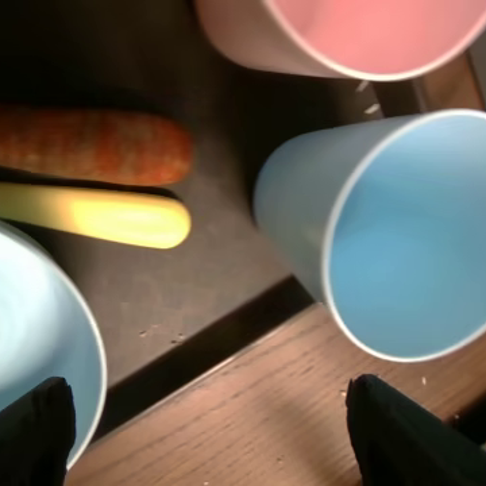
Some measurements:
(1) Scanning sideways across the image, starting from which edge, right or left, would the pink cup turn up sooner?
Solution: Right.
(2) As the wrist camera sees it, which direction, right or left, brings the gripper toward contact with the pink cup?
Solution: Right.
